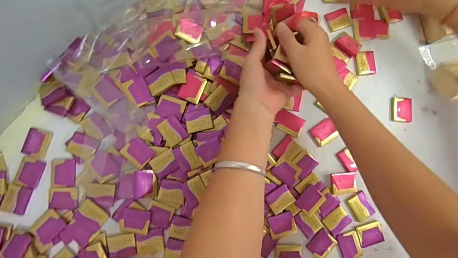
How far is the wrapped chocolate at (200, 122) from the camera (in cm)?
35.0
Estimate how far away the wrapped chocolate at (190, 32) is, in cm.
37.0
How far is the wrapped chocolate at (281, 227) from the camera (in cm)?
35.9
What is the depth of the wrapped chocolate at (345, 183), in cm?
36.9
